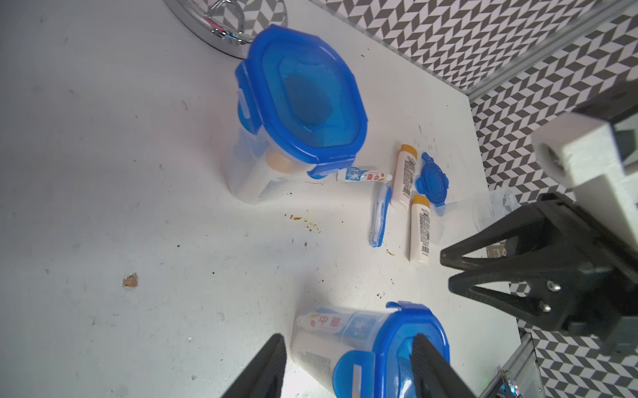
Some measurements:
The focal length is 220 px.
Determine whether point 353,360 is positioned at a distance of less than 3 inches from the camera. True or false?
False
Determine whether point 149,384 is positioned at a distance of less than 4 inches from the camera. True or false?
False
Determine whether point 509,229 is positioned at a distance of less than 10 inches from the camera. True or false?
True
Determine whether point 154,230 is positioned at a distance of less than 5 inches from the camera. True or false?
False
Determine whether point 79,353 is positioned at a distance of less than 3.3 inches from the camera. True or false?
False
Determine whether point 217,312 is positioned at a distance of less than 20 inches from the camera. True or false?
True
